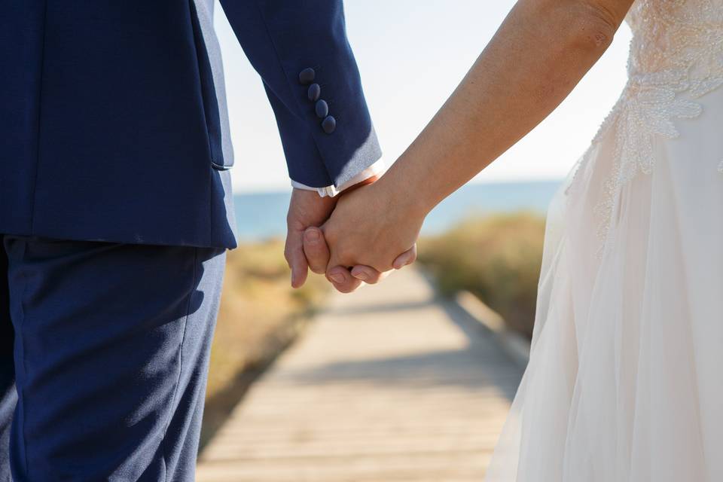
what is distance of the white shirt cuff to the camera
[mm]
The camera is 1292 millimeters from the white shirt cuff.
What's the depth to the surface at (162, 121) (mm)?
Around 1178 millimeters.
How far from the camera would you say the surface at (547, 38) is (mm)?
I'd estimate 1196 millimeters.
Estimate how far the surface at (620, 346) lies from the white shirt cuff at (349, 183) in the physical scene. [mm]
I get 341 millimeters.
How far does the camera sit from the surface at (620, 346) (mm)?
1177 millimeters from the camera.
